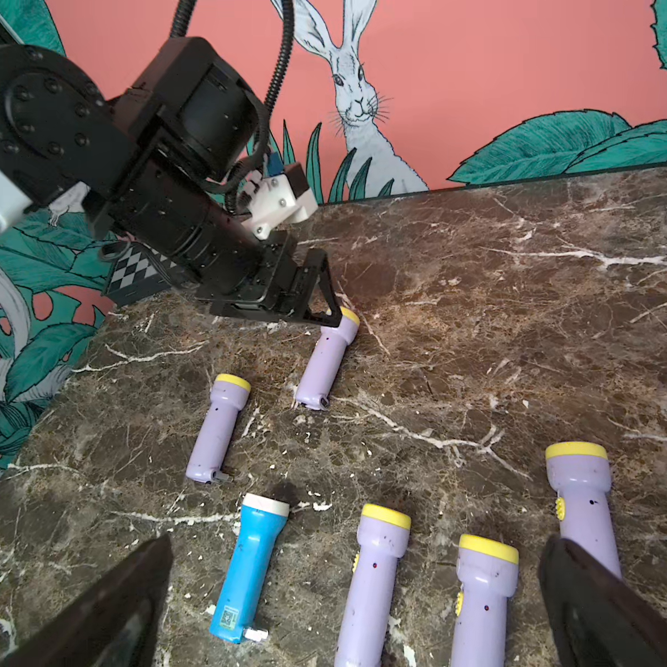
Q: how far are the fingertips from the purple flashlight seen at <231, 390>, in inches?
15.9

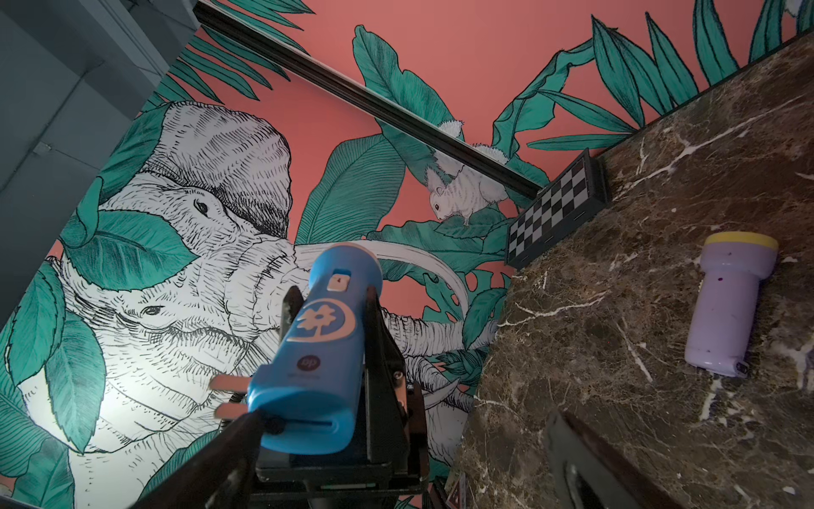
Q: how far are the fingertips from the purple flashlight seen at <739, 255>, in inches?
13.7

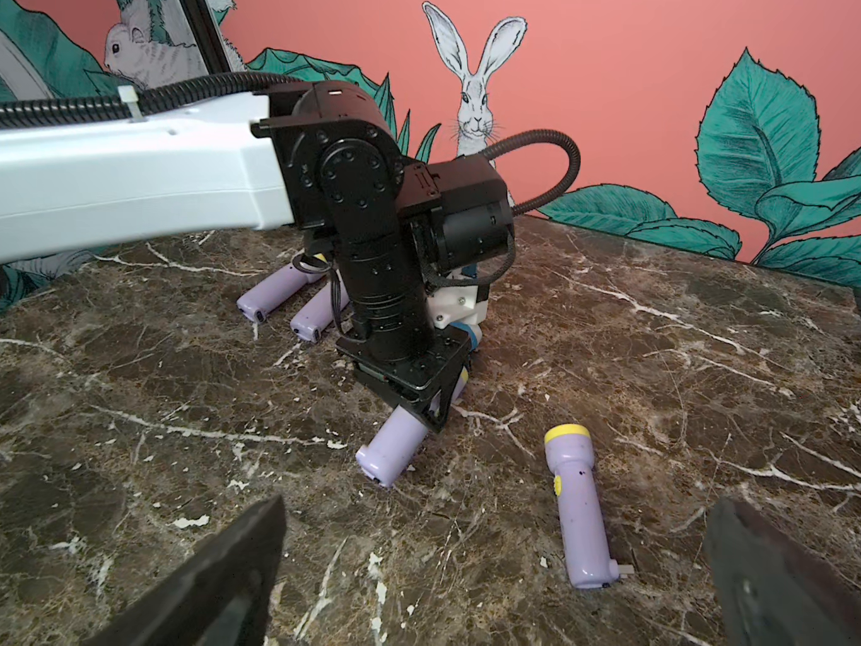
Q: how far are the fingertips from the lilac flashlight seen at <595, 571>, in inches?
11.8

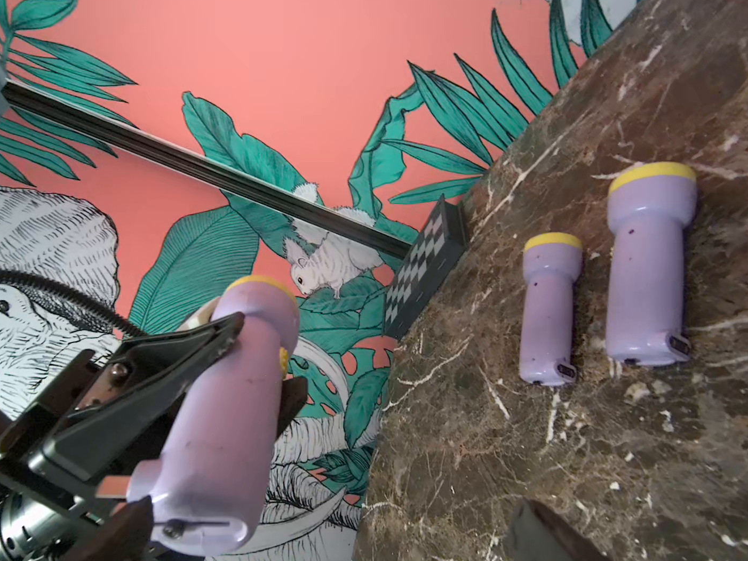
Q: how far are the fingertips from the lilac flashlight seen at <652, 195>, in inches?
10.9

